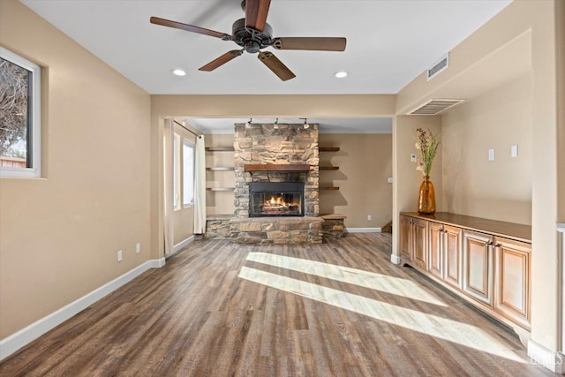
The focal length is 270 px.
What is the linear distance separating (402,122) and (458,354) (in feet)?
9.89

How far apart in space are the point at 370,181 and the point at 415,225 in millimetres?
3208

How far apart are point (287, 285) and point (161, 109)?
302 centimetres

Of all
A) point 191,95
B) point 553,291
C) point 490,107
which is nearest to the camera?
point 553,291

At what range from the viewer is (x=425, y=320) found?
2.27m

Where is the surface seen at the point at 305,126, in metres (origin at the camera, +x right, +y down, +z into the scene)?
(0.46, -1.27, 5.45)

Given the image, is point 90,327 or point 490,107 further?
point 490,107

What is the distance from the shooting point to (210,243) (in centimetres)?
536

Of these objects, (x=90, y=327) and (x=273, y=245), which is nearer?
(x=90, y=327)

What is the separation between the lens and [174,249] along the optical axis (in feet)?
15.1

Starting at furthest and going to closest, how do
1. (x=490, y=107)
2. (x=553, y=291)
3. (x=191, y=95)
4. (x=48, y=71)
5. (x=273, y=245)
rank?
1. (x=273, y=245)
2. (x=191, y=95)
3. (x=490, y=107)
4. (x=48, y=71)
5. (x=553, y=291)

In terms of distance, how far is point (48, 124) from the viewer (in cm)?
216

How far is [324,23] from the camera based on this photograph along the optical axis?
2191 millimetres

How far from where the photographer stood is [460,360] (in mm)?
1743

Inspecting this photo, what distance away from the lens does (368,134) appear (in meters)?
6.53

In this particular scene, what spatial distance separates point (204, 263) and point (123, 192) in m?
1.52

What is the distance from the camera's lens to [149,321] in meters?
2.25

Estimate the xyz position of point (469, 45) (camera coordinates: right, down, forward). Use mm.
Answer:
(1680, -1287, 2393)

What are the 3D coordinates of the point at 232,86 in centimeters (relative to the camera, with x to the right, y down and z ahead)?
(-67, -136, 355)

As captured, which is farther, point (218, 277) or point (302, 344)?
point (218, 277)

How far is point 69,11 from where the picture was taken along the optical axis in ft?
6.65

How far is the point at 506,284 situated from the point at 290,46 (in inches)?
96.7

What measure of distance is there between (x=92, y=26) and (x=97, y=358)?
254cm
